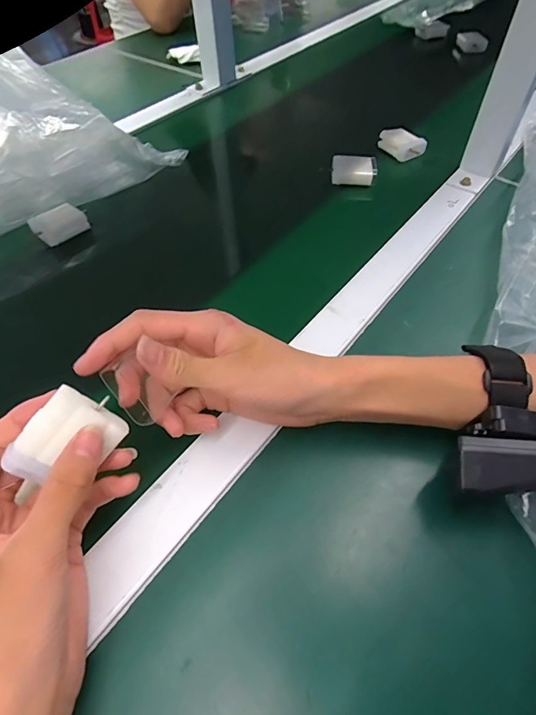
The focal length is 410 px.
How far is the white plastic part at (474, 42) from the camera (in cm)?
76.9
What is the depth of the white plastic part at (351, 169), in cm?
49.3
